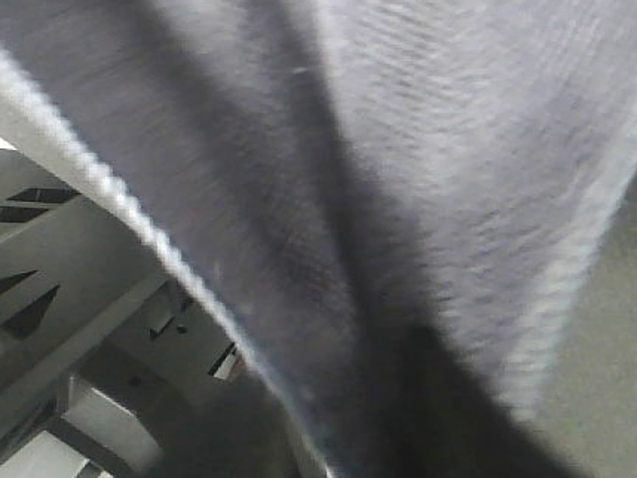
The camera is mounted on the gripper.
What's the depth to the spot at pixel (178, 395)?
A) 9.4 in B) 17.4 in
B
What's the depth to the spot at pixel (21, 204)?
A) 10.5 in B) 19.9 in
B
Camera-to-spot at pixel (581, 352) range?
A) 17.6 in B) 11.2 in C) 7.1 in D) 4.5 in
C
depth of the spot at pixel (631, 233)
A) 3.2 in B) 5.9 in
B
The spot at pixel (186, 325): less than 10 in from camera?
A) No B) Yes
A
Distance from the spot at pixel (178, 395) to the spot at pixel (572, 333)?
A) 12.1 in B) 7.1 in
A
